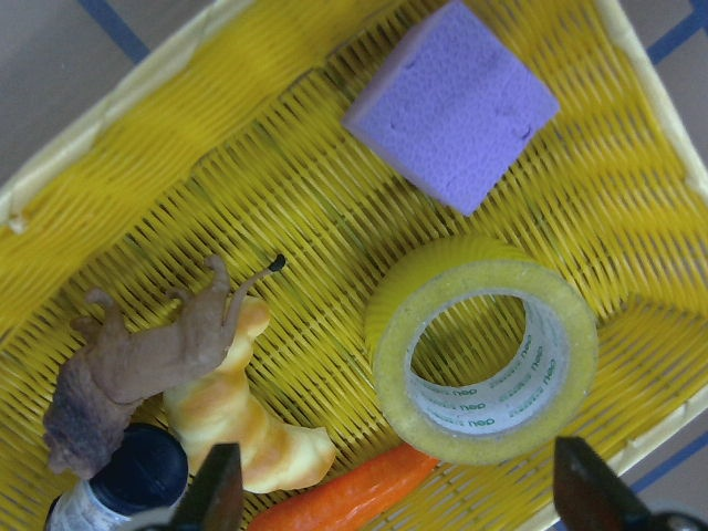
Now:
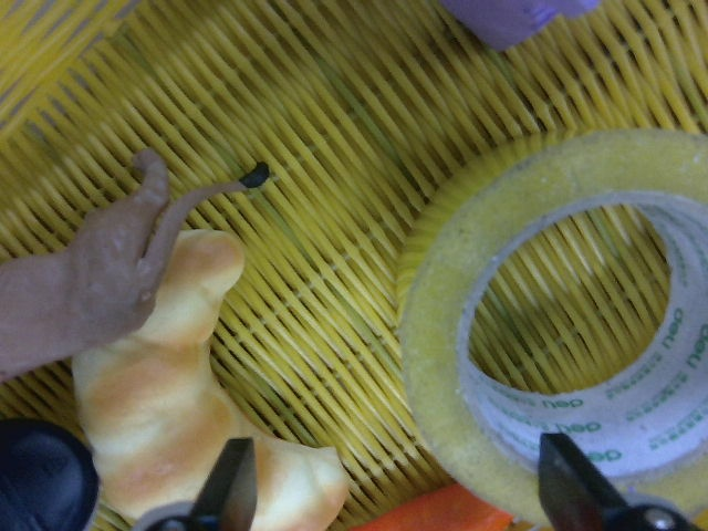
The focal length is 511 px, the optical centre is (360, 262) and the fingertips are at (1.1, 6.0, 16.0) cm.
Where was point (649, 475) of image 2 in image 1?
[508, 431]
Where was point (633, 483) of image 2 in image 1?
[499, 437]
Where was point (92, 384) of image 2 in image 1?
[184, 399]
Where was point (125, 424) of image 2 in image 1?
[206, 421]
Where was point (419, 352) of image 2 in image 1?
[384, 373]
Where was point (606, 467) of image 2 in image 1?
[486, 428]
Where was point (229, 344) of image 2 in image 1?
[256, 365]
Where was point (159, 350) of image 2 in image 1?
[224, 375]
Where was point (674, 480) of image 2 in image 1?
[520, 433]
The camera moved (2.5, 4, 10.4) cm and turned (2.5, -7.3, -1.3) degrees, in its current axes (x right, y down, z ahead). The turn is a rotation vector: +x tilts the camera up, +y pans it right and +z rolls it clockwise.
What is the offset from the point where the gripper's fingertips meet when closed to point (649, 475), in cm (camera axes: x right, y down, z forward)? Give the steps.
In image 1: (508, 431)
Lens distortion: small
With the camera's turn undone = (508, 431) rotated by (-2.5, 7.3, 1.3) degrees = (580, 469)
Shift in x = 580 - 649 = -69 px
Pixels from centre = 580 - 360 = 220 px
Depth = (focal length × move right - pixels from centre × move ahead) / shift = (511 × 2.5 - 220 × 10.4) / (-69) = (1277.5 - 2288) / (-69) = -1010.5 / (-69) = 14.6 cm
Right of the camera = (x - centre x) × depth / focal length = (649 - 360) × 14.6 / 511 = 8.3 cm
Down from the camera = (y - centre y) × depth / focal length = (475 - 262) × 14.6 / 511 = 6.1 cm
Offset = (right, down, depth) - fingertips = (8.3, 6.1, 14.6) - (1.1, 6.0, 16.0) = (7.2, 0.1, -1.4) cm
If I closed now, would that point be between the fingertips? no
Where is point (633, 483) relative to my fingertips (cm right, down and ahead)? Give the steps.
In image 1: (499, 437)
Lens distortion: small
With the camera's turn undone = (499, 437) rotated by (-2.5, 7.3, 1.3) degrees = (570, 475)
Shift in x = 570 - 633 = -63 px
Pixels from centre = 570 - 360 = 210 px
Depth = (focal length × move right - pixels from centre × move ahead) / shift = (511 × 2.5 - 210 × 10.4) / (-63) = (1277.5 - 2184) / (-63) = -906.5 / (-63) = 14.4 cm
Right of the camera = (x - centre x) × depth / focal length = (633 - 360) × 14.4 / 511 = 7.7 cm
Down from the camera = (y - centre y) × depth / focal length = (483 - 262) × 14.4 / 511 = 6.2 cm
Offset = (right, down, depth) - fingertips = (7.7, 6.2, 14.4) - (1.1, 6.0, 16.0) = (6.6, 0.2, -1.6) cm
If I closed now, would that point be between the fingertips? no
